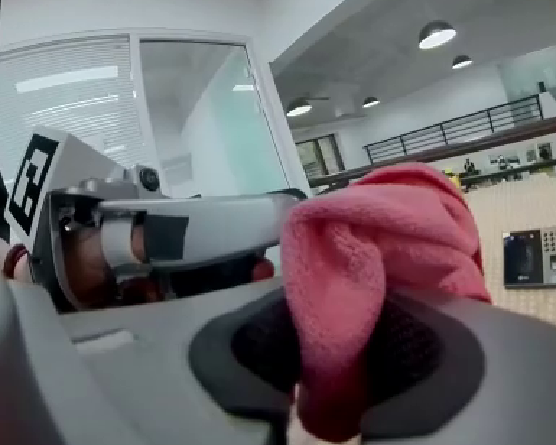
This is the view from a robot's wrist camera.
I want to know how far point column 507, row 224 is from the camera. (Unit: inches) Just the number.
19.4

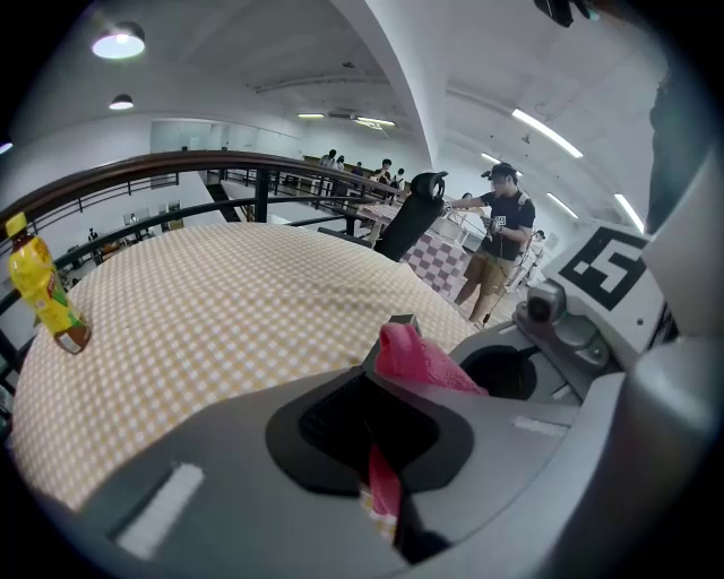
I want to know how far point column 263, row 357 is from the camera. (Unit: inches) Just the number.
8.1

